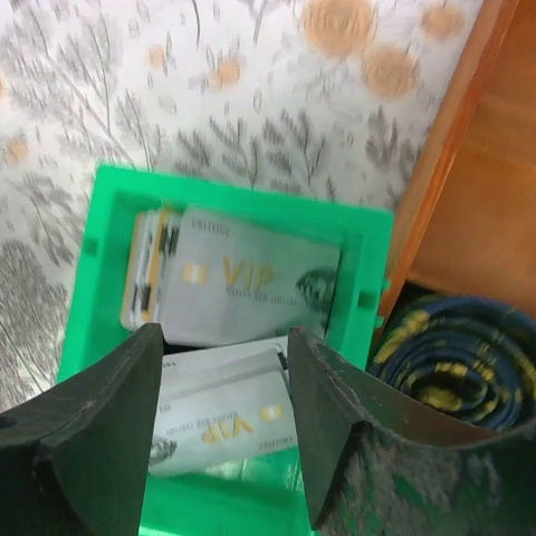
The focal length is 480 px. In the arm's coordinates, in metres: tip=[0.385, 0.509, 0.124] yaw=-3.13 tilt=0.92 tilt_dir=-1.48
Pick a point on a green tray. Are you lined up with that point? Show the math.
Green tray: at (240, 499)
Going straight down, the gripper lands at: (245, 319)
Gap right in the image ≈ -0.005 m
Gap up in the image ≈ -0.096 m
Image right, in the arm's axes = (cos(yaw), sin(yaw)) = (cos(-3.13), sin(-3.13)) = (-1.000, -0.012)
Image up, in the arm's axes = (-sin(yaw), cos(yaw)) = (0.012, -1.000)
Move = gap right × image right + gap up × image up = -0.005 × (-1.000, -0.012) + (-0.096) × (0.012, -1.000) = (0.004, 0.096) m
Target = tip + move = (0.385, 0.509) + (0.004, 0.096) = (0.389, 0.605) m
Length of the move = √(0.004² + 0.096²) = 0.096 m
Lined up (within 0.02 m)? 0.096 ≥ 0.02, so no
